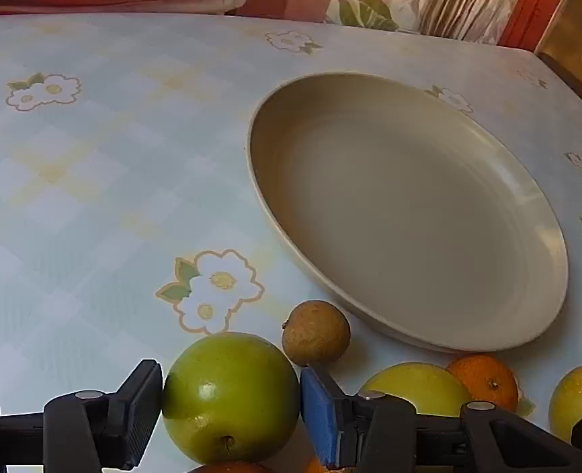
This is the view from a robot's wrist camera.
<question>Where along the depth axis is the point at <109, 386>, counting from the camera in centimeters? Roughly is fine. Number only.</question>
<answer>18</answer>
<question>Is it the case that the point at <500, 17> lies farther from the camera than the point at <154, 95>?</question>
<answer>Yes</answer>
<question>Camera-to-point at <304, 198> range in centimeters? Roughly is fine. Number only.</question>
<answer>27</answer>
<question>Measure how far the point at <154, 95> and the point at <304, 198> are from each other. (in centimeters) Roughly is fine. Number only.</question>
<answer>12</answer>
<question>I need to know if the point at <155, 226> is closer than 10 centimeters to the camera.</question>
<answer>No</answer>
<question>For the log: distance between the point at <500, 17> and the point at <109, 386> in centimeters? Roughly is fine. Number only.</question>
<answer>71</answer>
